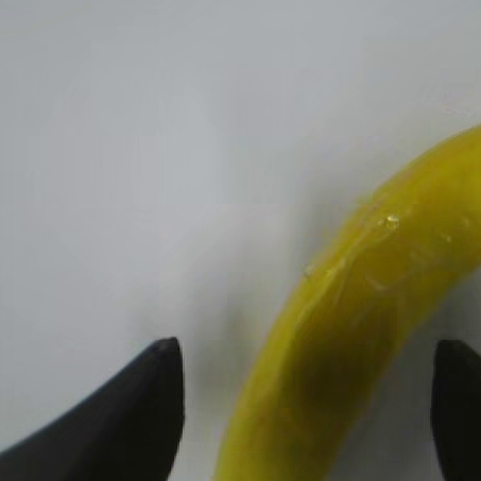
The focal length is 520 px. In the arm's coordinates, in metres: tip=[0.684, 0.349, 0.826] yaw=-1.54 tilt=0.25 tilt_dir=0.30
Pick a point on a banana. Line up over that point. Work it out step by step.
Banana: at (401, 288)
Where the gripper would land: (311, 350)
Offset right in the picture ≈ 0.024 m
Offset up in the picture ≈ 0.017 m
Picture right, in the arm's axes = (cos(yaw), sin(yaw)) = (cos(-1.54), sin(-1.54)) = (0.031, -1.000)
Picture up, in the arm's axes = (-sin(yaw), cos(yaw)) = (1.000, 0.031)
Move = offset right · picture right + offset up · picture up = 0.024 · (0.031, -1.000) + 0.017 · (1.000, 0.031) = (0.018, -0.023) m
Target = tip + move = (0.684, 0.349) + (0.018, -0.023) = (0.702, 0.326) m
Distance to move = √(0.018² + (-0.023)²) = 0.029 m
Lined up before the move (within 0.02 m)? 0.029 ≥ 0.02, so no
